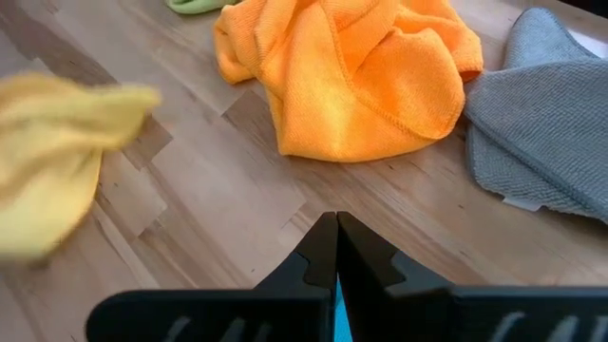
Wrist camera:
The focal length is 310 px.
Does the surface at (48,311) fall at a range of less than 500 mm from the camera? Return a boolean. True
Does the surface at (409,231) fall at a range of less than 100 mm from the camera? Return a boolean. False
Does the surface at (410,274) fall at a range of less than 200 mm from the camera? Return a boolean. True
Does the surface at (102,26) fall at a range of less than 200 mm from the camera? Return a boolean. False
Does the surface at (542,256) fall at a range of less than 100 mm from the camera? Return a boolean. False
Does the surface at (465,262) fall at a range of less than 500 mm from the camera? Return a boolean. True
